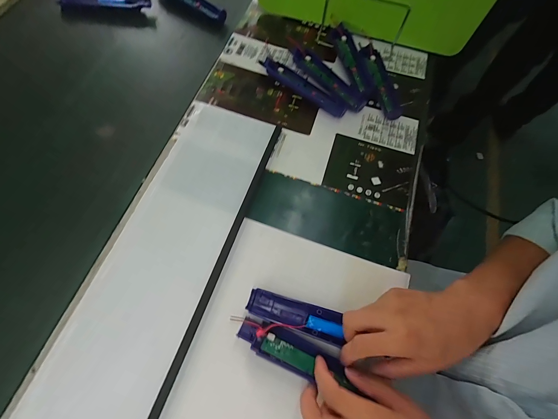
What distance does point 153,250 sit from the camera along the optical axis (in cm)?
34.6

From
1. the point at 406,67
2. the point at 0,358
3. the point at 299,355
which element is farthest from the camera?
the point at 406,67

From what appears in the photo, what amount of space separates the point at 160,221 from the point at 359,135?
12.97 inches

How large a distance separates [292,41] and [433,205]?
929 millimetres

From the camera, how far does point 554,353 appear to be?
0.228 meters

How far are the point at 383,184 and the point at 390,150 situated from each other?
6.5 centimetres

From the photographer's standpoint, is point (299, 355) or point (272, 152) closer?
point (299, 355)

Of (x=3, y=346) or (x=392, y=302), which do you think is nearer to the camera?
(x=392, y=302)

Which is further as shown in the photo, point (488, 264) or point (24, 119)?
point (24, 119)

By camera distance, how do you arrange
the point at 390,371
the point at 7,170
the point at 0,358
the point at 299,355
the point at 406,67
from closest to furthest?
the point at 390,371 < the point at 299,355 < the point at 0,358 < the point at 7,170 < the point at 406,67

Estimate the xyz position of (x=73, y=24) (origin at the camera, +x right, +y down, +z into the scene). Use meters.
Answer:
(-0.393, -0.355, 0.545)

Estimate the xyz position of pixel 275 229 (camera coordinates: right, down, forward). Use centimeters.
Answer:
(-0.6, 2.8, 39.7)

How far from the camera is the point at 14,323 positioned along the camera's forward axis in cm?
40.4

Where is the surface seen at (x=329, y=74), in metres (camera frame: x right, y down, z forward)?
(0.089, -0.238, 0.502)

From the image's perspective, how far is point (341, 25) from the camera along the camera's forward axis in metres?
0.537

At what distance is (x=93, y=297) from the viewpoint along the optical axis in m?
0.314

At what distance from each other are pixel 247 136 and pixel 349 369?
0.343m

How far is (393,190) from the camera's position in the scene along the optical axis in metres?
0.429

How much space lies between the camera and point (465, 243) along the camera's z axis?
1.257 meters

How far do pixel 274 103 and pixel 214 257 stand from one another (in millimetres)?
283

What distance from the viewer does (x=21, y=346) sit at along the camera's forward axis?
39.5cm

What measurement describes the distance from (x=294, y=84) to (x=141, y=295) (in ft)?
1.307

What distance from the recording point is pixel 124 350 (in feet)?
1.001
